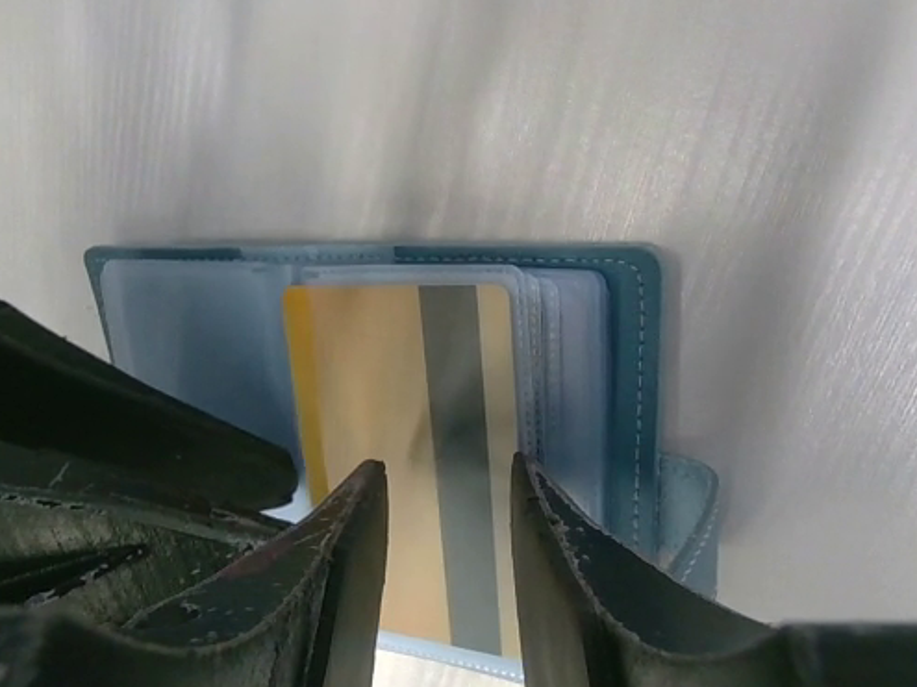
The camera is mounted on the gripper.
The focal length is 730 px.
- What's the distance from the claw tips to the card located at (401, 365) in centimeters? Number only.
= 2.6
